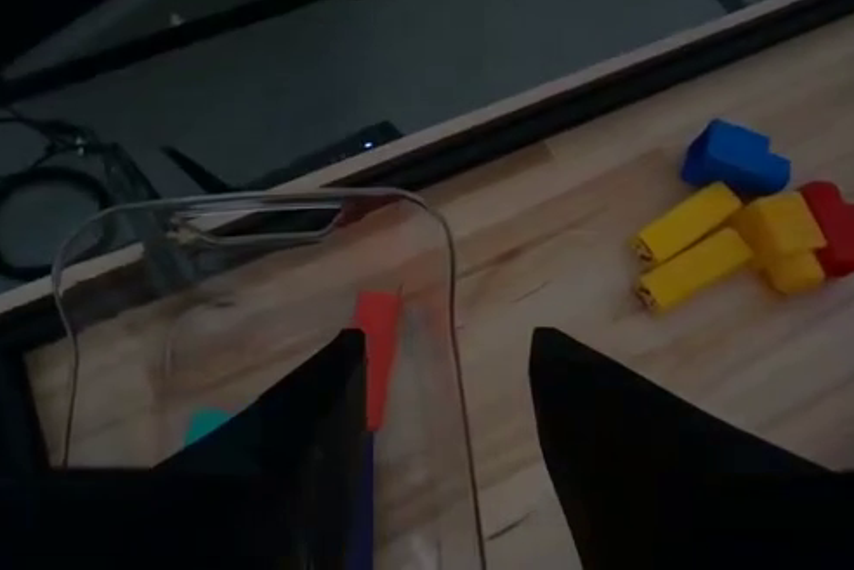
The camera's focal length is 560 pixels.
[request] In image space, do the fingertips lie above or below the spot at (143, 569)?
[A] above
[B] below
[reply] [A] above
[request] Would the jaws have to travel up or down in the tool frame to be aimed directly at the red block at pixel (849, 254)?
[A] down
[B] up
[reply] [A] down
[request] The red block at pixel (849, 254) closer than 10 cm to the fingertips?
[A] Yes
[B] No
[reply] [B] No
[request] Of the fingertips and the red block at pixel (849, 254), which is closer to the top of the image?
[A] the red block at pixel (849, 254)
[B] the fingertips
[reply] [A] the red block at pixel (849, 254)
